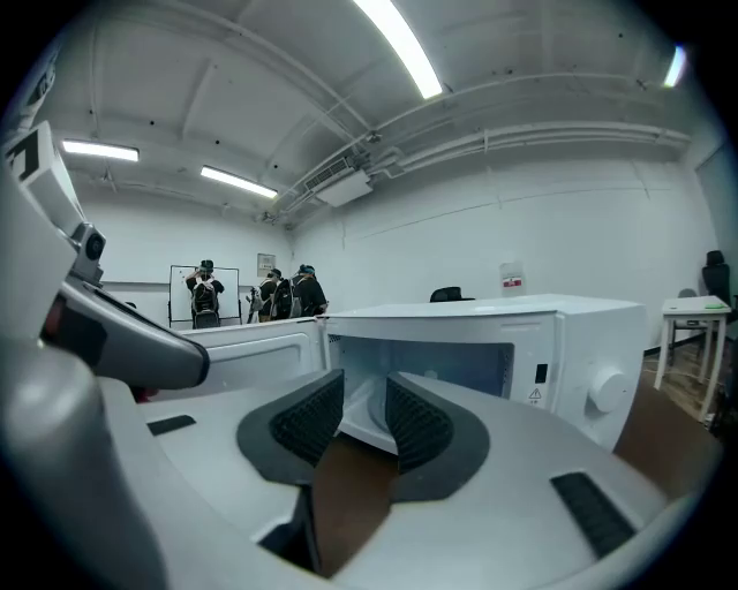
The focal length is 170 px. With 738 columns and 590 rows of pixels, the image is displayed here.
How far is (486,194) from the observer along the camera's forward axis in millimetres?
1870

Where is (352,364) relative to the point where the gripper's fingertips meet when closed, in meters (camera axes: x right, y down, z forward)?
(-0.027, 0.107, 0.254)

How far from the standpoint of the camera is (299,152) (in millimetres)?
2301

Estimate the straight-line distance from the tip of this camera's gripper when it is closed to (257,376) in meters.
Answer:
0.215

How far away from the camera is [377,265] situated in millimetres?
2810

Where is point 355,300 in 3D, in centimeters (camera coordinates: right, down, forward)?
(-21.6, 16.4, 304.8)

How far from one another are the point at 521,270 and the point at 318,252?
11.660 ft

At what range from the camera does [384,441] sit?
23.7cm

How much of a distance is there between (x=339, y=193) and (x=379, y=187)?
2.414 feet

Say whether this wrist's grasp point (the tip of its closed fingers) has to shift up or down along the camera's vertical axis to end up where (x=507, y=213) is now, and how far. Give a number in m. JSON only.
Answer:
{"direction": "up", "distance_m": 1.014}

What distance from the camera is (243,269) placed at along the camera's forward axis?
10.702 ft

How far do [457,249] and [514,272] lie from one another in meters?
0.769

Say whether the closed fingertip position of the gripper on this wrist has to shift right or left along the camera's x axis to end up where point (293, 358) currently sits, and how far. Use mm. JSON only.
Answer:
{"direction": "left", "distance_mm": 118}

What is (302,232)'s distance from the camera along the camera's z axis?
4.052 metres

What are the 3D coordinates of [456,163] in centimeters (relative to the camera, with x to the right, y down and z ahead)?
(130.0, -189.1, 207.4)

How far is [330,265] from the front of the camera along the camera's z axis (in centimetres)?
344.4

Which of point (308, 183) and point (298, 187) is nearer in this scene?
point (308, 183)

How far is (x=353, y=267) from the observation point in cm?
309.9

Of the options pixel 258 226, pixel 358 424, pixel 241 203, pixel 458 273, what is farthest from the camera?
pixel 258 226

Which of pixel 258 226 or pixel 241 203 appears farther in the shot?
pixel 258 226

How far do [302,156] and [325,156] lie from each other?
38.8cm

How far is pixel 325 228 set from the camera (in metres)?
3.566

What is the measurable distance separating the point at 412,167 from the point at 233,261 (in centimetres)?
371.1

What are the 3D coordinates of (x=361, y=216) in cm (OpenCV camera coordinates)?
(-11.9, -137.2, 304.2)

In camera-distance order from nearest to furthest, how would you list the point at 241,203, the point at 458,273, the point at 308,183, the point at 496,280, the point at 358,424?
the point at 358,424, the point at 496,280, the point at 458,273, the point at 308,183, the point at 241,203

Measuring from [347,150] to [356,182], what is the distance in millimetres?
598

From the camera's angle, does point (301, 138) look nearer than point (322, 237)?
Yes
